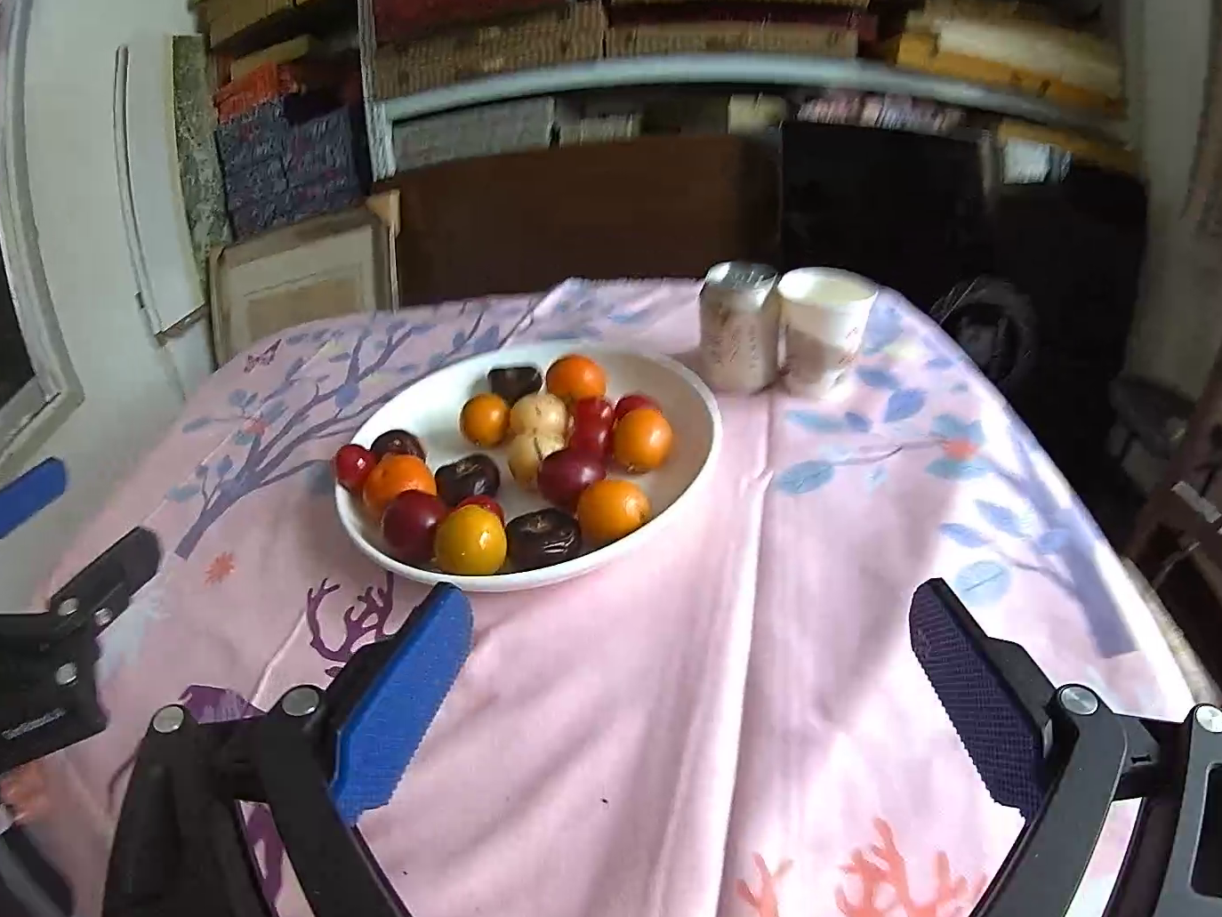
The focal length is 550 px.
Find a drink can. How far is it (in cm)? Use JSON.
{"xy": [735, 297], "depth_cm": 39.8}
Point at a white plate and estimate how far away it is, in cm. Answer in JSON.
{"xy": [430, 406], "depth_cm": 39.8}
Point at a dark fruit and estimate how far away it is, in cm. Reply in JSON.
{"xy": [543, 538], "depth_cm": 26.7}
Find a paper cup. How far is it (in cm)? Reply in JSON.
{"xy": [815, 345], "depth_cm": 39.5}
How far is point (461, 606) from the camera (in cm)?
10.5
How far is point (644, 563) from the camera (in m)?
0.293
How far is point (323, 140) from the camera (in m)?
1.025
